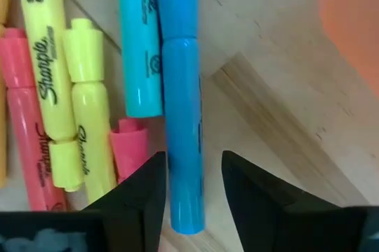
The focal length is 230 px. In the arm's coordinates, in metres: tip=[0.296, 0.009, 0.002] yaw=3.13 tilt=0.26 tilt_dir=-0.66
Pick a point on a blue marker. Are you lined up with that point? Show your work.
Blue marker: at (182, 133)
Going straight down, the gripper lands at: (199, 164)
Offset right in the image ≈ -0.008 m
Offset up in the image ≈ 0.016 m
Image right, in the arm's axes = (cos(yaw), sin(yaw)) = (cos(3.13), sin(3.13)) = (-1.000, 0.012)
Image up, in the arm's axes = (-sin(yaw), cos(yaw)) = (-0.012, -1.000)
Move = offset right × image right + offset up × image up = -0.008 × (-1.000, 0.012) + 0.016 × (-0.012, -1.000) = (0.008, -0.016) m
Goal = tip + move = (0.296, 0.009) + (0.008, -0.016) = (0.304, -0.007) m
Distance to move = √(0.008² + (-0.016)²) = 0.018 m
Lined up (within 0.02 m)? 0.018 < 0.02, so yes
